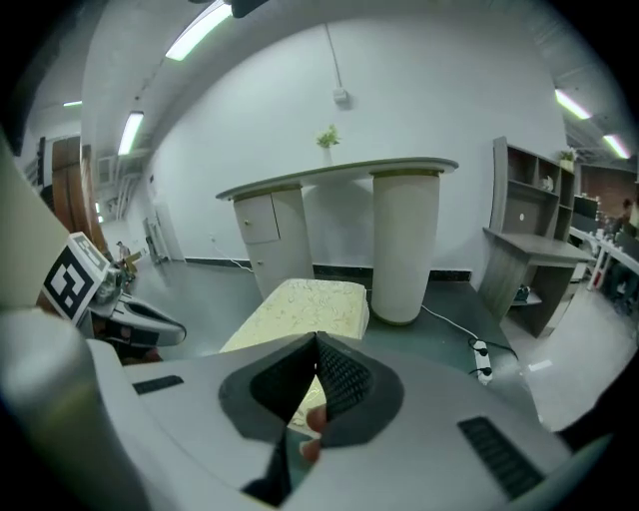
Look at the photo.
Can you tell how far the stool @ <301, 308> is from the camera? Round it. Tell me briefly. 32 centimeters.
is the camera less than 50 centimeters away from pixel <341, 252>
True or false? false
How much distance separates the camera from pixel <213, 234>? Round it. Tell me briefly. Close to 162 centimeters.
Estimate depth: pixel <235, 234>. Round it. Tell me briefly. 148 centimeters from the camera.
Find the distance between pixel <389, 131> and the camera. Round it. Tell me briefly. About 72 centimeters from the camera.
How far is the stool @ <301, 308> located from pixel <235, 234>? Round it. Tell me briefly. About 150 centimeters, straight-line.
